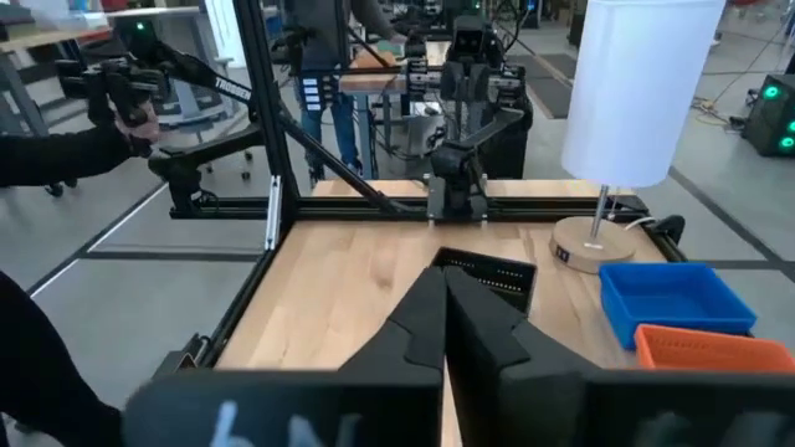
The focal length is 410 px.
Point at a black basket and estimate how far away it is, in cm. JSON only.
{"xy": [506, 275], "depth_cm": 64.0}
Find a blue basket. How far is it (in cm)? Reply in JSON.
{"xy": [675, 296], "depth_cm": 61.2}
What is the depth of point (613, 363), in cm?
53.8
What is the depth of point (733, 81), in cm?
391.9
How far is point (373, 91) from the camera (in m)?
1.966
